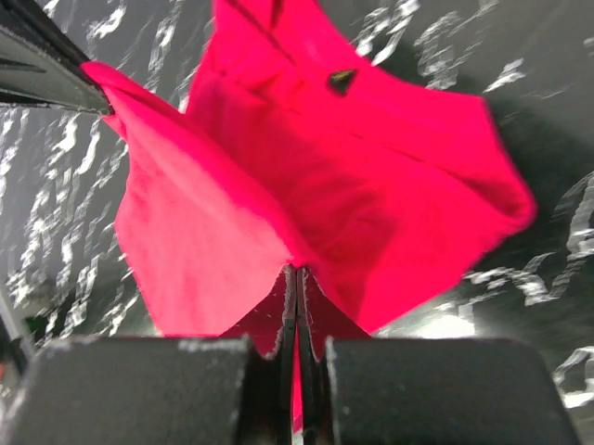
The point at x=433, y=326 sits 20.5 centimeters from the camera.
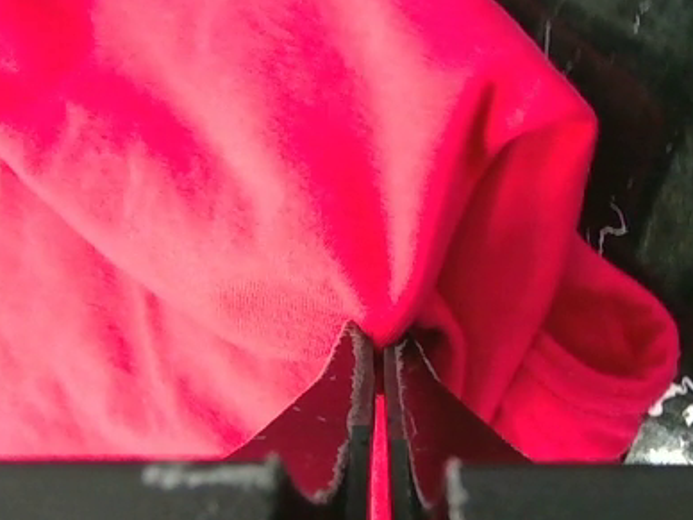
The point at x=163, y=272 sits 16.7 centimeters from the camera.
